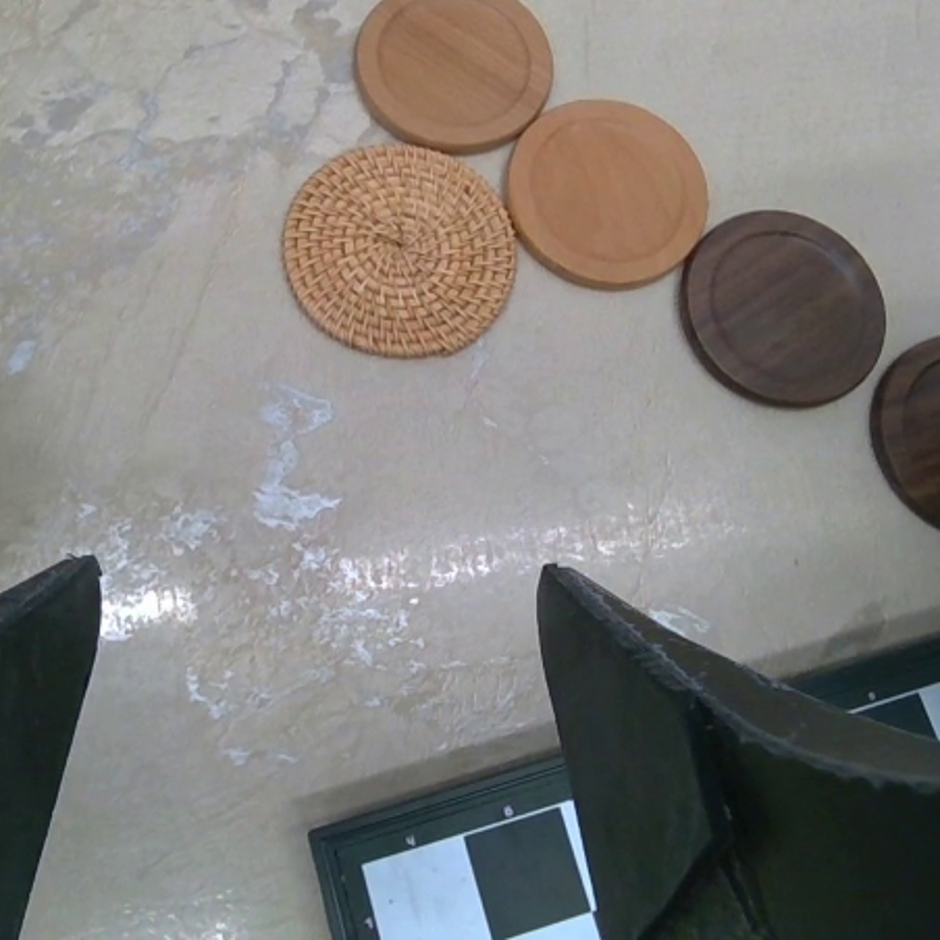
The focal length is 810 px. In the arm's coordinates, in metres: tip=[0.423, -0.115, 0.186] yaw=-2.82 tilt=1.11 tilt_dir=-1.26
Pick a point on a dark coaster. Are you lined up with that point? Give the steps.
Dark coaster: pixel (780, 296)
Going straight down, the gripper lands at: (324, 627)
Gap right in the image ≈ 0.195 m
Gap up in the image ≈ 0.139 m
Image right, in the arm's axes = (cos(yaw), sin(yaw)) = (cos(-2.82), sin(-2.82)) = (-0.949, -0.316)
Image up, in the arm's axes = (-sin(yaw), cos(yaw)) = (0.316, -0.949)
Move = gap right × image right + gap up × image up = 0.195 × (-0.949, -0.316) + 0.139 × (0.316, -0.949) = (-0.141, -0.194) m
New position = tip + move = (0.423, -0.115) + (-0.141, -0.194) = (0.282, -0.309) m
Distance to move = √((-0.141)² + (-0.194)²) = 0.240 m
Lined up (within 0.02 m)? 0.240 ≥ 0.02, so no
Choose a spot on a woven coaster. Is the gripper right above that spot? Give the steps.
Woven coaster: pixel (398, 233)
Going straight down, the gripper lands at: (324, 627)
Gap right in the image ≈ 0.029 m
Gap up in the image ≈ 0.163 m
Image right, in the arm's axes = (cos(yaw), sin(yaw)) = (cos(-2.82), sin(-2.82)) = (-0.949, -0.316)
Image up, in the arm's axes = (-sin(yaw), cos(yaw)) = (0.316, -0.949)
Move = gap right × image right + gap up × image up = 0.029 × (-0.949, -0.316) + 0.163 × (0.316, -0.949) = (0.024, -0.164) m
New position = tip + move = (0.423, -0.115) + (0.024, -0.164) = (0.447, -0.279) m
Distance to move = √(0.024² + (-0.164)²) = 0.166 m
Lined up (within 0.02 m)? 0.166 ≥ 0.02, so no
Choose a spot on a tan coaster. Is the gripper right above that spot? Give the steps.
Tan coaster: pixel (454, 57)
Going straight down, the gripper lands at: (324, 627)
Gap right in the image ≈ 0.055 m
Gap up in the image ≈ 0.251 m
Image right, in the arm's axes = (cos(yaw), sin(yaw)) = (cos(-2.82), sin(-2.82)) = (-0.949, -0.316)
Image up, in the arm's axes = (-sin(yaw), cos(yaw)) = (0.316, -0.949)
Move = gap right × image right + gap up × image up = 0.055 × (-0.949, -0.316) + 0.251 × (0.316, -0.949) = (0.027, -0.256) m
New position = tip + move = (0.423, -0.115) + (0.027, -0.256) = (0.450, -0.371) m
Distance to move = √(0.027² + (-0.256)²) = 0.257 m
Lined up (within 0.02 m)? 0.257 ≥ 0.02, so no
